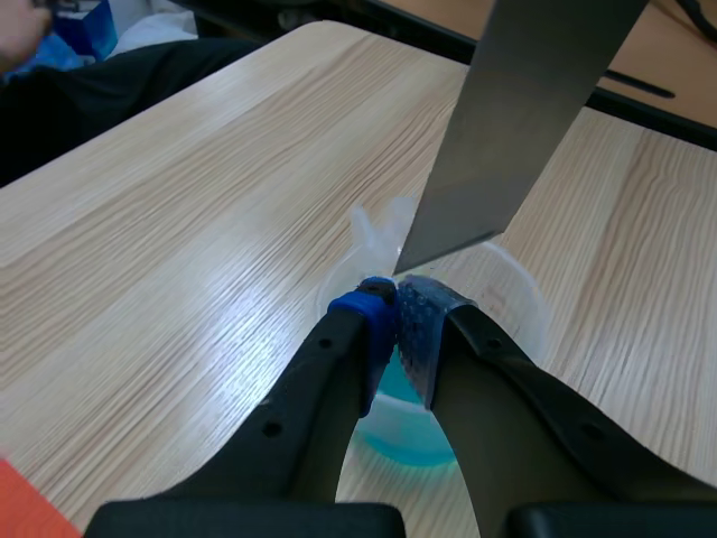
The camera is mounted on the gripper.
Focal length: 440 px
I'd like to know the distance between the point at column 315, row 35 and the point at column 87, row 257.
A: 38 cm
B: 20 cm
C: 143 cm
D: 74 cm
A
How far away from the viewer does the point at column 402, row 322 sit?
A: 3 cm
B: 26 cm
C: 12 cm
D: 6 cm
C
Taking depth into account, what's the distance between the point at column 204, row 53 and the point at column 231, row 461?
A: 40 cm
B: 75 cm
B
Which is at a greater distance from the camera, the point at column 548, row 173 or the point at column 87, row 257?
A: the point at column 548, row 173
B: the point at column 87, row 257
A
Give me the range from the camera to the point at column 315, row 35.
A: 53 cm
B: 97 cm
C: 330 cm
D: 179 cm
A
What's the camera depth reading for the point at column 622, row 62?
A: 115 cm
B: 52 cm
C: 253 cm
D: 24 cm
B
